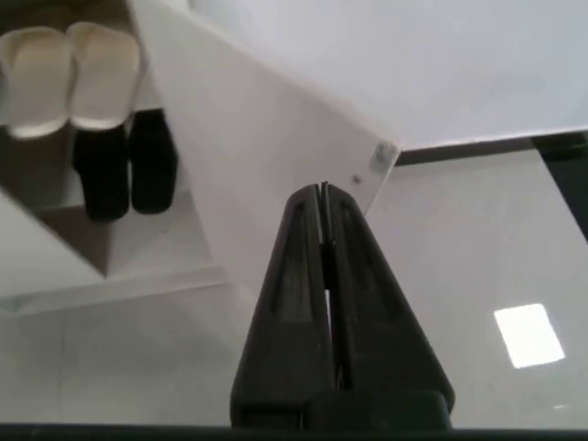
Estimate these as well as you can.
Pixel [576, 131] has a depth from the camera of 1233 millimetres.
Pixel [508, 410] has a depth from the camera of 972 millimetres.
Pixel [158, 303] has a depth from the camera of 1048 millimetres.
Pixel [505, 344] has a depth from the camera of 1032 millimetres.
Pixel [118, 145] has a depth from the camera of 755 millimetres.
Pixel [58, 199] has a depth from the camera of 753 millimetres.
The actual distance between pixel [118, 145] and pixel [58, 199] is close to 153 millimetres.
